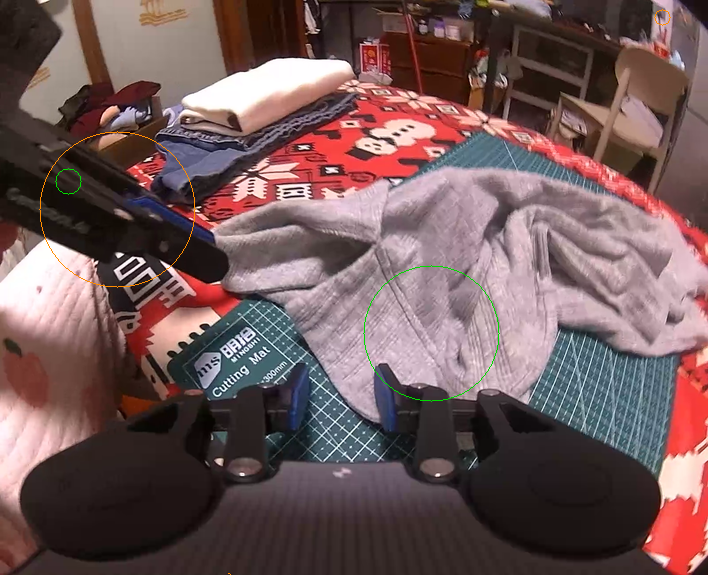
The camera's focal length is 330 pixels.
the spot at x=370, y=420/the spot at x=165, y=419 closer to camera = The spot at x=165, y=419.
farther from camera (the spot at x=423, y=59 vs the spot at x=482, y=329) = The spot at x=423, y=59.
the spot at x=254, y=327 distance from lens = 200 mm.
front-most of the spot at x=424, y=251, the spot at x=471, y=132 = The spot at x=424, y=251.
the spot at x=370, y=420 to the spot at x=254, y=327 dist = 92 mm.
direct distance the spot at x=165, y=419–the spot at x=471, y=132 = 460 mm.
